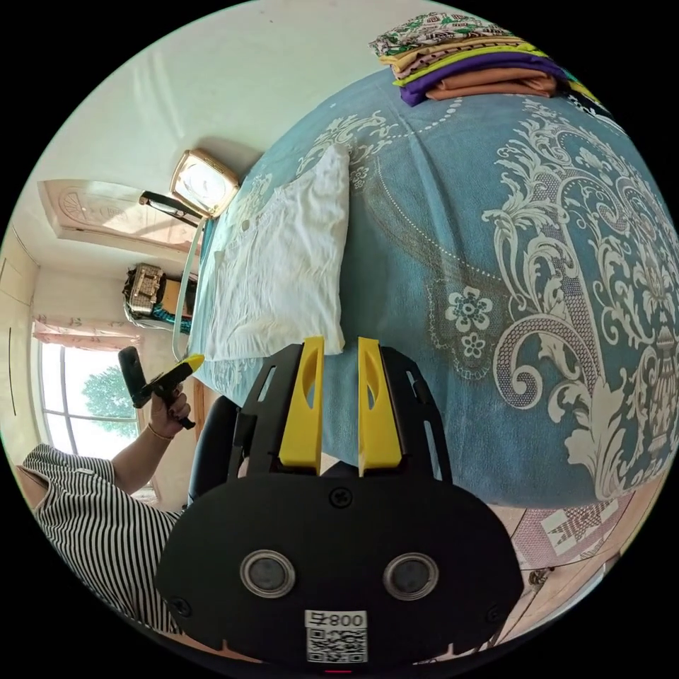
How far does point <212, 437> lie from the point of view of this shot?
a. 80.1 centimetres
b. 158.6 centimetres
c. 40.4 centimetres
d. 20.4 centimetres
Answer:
c.
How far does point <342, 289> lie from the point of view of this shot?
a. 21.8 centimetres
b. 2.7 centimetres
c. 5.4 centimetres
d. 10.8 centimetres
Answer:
a.
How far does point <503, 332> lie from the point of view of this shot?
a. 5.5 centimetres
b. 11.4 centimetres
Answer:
b.
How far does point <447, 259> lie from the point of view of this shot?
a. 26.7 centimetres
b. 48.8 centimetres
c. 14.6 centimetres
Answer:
c.
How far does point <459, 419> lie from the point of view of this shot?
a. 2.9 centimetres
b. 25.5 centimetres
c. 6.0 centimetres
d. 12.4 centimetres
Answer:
d.
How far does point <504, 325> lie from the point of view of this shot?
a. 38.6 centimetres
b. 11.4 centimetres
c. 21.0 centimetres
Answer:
b.
